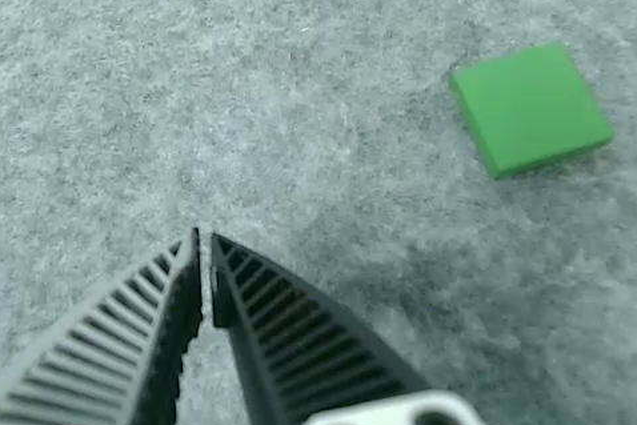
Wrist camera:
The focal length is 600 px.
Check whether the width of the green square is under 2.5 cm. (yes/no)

No.

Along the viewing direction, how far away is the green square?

Estimated at 18.2 cm.

